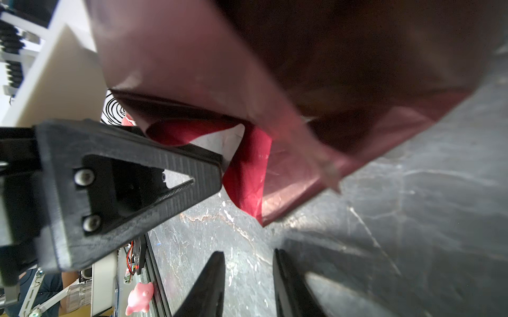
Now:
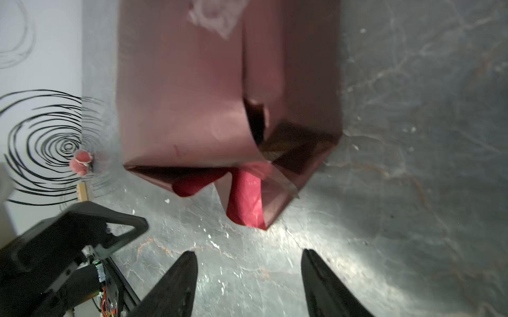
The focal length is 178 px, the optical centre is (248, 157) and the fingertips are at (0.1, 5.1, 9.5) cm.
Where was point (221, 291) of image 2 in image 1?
[229, 282]
